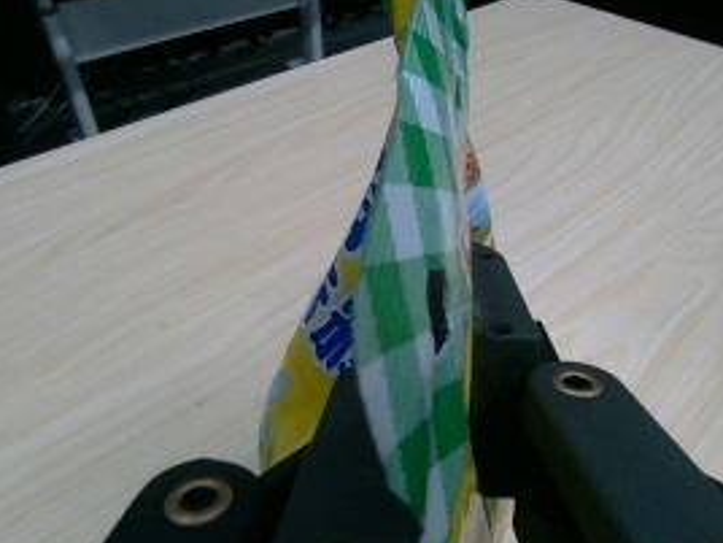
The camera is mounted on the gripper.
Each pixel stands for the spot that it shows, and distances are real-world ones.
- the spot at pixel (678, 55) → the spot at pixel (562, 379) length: 22.6 in
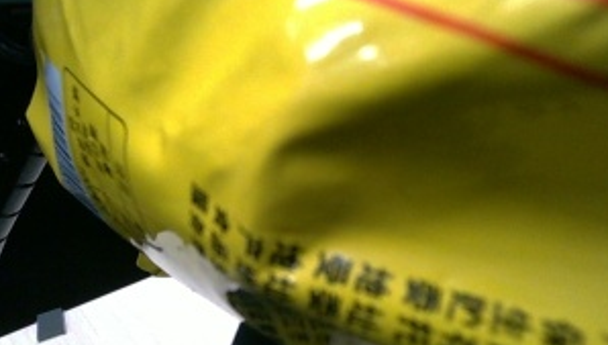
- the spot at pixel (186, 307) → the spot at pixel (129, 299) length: 2.5 in
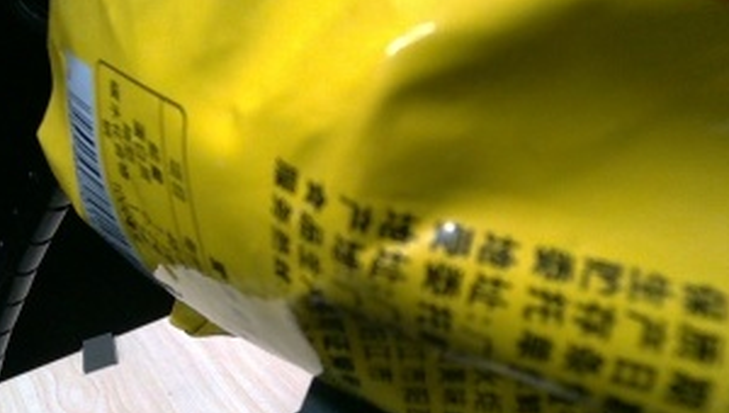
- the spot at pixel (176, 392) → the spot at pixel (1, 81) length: 14.5 in
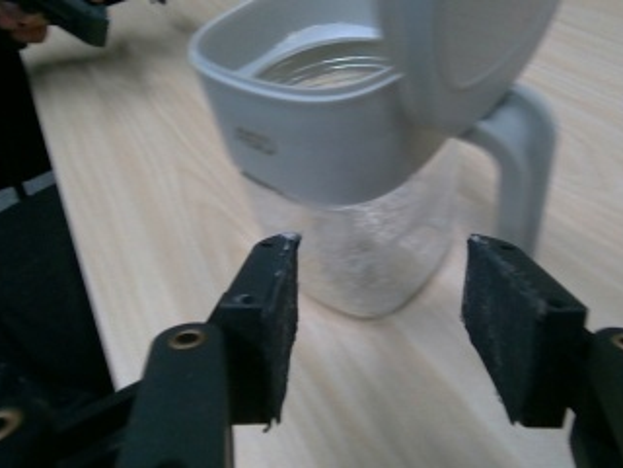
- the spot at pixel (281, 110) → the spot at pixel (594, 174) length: 7.0 in
